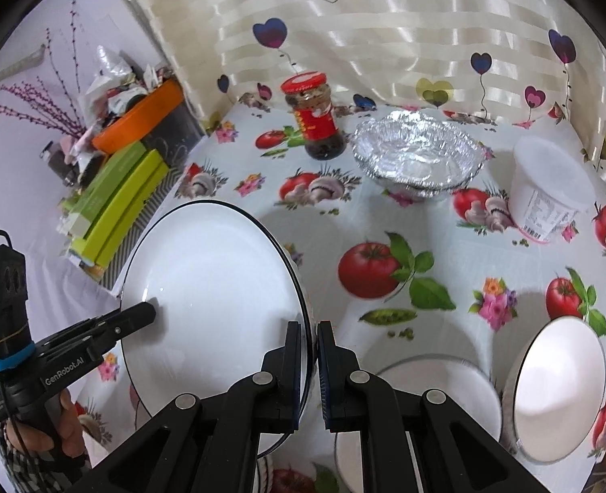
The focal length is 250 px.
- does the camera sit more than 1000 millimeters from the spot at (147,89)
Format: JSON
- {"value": false}
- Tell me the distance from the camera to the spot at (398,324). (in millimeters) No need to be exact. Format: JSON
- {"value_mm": 213}
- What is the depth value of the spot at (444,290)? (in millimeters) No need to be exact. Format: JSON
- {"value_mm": 215}
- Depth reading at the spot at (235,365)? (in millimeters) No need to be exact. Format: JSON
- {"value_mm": 143}
